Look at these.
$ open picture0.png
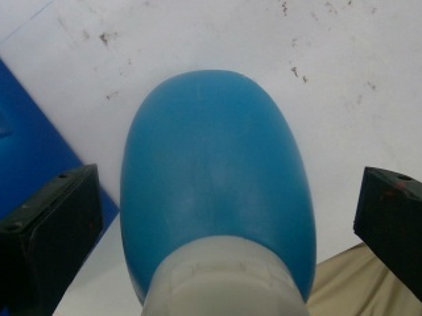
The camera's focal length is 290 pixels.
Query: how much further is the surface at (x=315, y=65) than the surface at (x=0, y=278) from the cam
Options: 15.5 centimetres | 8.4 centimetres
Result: 15.5 centimetres
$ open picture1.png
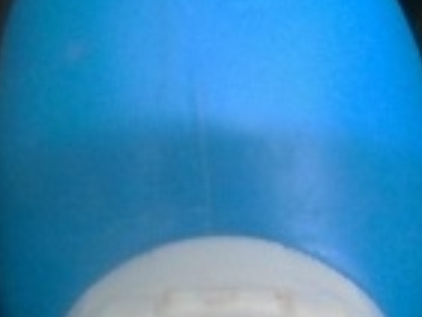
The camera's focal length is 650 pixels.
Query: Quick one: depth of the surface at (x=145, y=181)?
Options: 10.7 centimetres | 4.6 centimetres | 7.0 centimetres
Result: 7.0 centimetres
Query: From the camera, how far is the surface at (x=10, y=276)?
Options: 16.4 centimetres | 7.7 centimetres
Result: 7.7 centimetres
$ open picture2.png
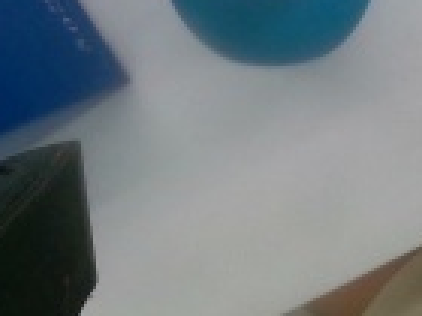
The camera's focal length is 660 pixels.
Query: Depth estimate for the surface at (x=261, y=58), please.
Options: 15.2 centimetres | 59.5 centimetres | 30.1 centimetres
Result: 15.2 centimetres
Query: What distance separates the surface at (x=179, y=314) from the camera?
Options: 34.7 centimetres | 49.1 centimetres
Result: 34.7 centimetres
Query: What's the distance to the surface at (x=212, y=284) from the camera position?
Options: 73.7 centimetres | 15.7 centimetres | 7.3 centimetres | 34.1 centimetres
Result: 34.1 centimetres
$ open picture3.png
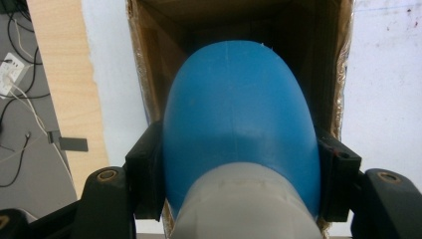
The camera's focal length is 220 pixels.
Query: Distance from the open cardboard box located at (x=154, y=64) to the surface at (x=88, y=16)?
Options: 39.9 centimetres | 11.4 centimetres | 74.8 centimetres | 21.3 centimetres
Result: 21.3 centimetres
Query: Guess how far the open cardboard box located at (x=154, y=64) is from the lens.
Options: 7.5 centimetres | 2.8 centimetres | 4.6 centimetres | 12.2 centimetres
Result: 12.2 centimetres
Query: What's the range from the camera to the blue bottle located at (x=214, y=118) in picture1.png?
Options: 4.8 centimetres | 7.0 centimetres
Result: 7.0 centimetres
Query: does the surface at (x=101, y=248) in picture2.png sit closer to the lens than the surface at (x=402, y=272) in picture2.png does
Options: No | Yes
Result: Yes
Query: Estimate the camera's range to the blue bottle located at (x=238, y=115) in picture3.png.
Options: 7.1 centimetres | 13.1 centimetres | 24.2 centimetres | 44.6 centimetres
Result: 7.1 centimetres
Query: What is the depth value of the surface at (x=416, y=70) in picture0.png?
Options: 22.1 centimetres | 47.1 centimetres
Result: 22.1 centimetres
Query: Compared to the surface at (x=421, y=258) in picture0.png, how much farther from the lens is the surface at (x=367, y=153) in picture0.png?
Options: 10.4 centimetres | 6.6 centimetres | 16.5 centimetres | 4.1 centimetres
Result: 16.5 centimetres
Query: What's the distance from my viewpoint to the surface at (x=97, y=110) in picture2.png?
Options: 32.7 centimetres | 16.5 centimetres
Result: 32.7 centimetres
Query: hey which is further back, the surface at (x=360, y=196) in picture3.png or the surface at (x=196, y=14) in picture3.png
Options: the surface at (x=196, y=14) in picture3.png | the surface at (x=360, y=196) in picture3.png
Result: the surface at (x=196, y=14) in picture3.png
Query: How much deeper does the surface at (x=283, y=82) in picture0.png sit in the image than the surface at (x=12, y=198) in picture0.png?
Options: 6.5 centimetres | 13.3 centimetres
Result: 6.5 centimetres
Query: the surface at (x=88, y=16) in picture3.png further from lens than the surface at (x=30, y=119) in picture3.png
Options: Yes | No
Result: No
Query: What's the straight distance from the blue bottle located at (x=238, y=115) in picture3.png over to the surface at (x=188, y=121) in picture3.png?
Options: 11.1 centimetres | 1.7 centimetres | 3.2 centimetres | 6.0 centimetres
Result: 1.7 centimetres
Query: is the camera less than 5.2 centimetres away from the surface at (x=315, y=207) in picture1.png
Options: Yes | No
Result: No
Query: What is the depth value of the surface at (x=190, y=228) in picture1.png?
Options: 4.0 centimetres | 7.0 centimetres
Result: 7.0 centimetres
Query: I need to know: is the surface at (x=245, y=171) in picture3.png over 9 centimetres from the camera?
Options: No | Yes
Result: No
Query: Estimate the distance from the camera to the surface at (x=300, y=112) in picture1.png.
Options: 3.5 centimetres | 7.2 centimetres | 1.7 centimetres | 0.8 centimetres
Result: 7.2 centimetres
